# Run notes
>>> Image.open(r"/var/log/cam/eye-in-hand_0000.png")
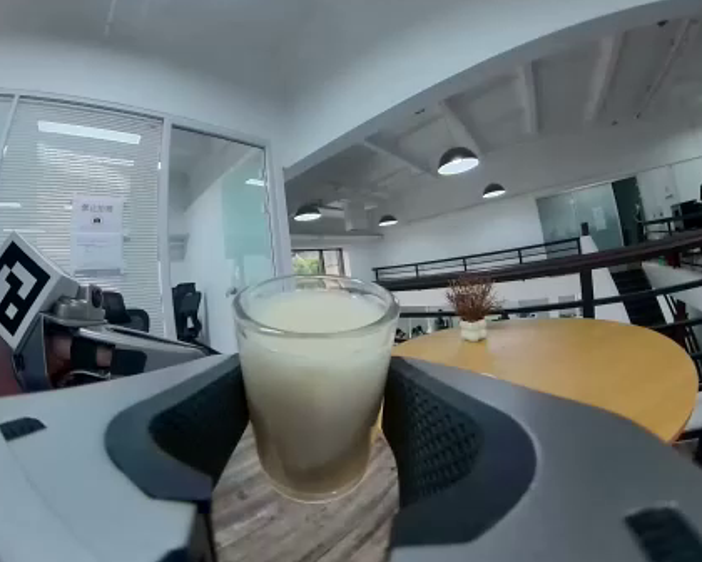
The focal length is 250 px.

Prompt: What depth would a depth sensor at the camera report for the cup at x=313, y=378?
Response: approximately 0.07 m

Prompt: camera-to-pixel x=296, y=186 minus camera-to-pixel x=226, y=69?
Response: approximately 3.73 m

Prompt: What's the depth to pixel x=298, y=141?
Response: approximately 2.13 m

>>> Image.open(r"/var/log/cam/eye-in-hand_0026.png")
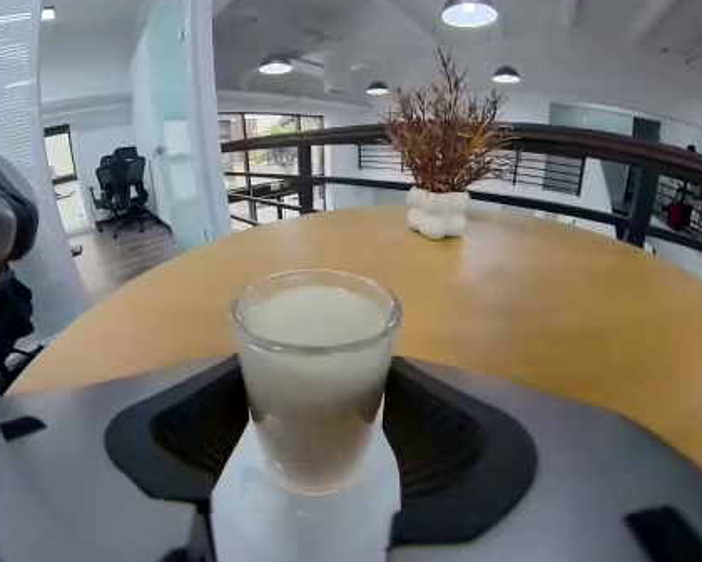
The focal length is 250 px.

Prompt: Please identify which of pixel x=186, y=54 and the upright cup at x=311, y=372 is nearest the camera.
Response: the upright cup at x=311, y=372

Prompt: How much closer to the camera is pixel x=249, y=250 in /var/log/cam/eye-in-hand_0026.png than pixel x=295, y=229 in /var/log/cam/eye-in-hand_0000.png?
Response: 5.59 m

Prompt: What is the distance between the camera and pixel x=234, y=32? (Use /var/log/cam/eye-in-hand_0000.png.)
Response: approximately 1.70 m

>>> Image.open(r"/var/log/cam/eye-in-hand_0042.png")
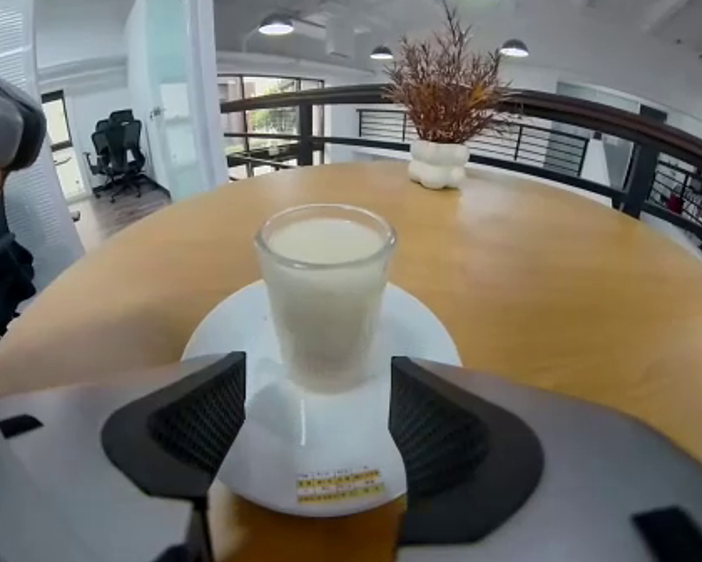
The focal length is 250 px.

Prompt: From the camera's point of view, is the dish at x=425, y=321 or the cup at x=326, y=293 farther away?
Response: the dish

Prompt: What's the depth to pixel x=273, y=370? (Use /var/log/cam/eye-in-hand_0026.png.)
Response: approximately 0.07 m

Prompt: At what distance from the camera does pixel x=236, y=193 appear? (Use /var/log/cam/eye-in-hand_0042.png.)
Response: approximately 0.38 m

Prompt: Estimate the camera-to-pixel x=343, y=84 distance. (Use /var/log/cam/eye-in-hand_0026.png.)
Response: approximately 3.94 m

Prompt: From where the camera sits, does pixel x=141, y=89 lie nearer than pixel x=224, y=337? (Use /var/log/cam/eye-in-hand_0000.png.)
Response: yep

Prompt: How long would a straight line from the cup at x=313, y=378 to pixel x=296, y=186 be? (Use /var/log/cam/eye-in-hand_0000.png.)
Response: approximately 5.94 m

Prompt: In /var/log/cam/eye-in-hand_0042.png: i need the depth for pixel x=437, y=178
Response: approximately 0.40 m

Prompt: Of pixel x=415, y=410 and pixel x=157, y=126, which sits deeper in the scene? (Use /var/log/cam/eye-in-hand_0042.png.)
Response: pixel x=157, y=126

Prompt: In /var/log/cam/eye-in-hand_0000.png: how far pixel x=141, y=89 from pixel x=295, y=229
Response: approximately 4.81 m

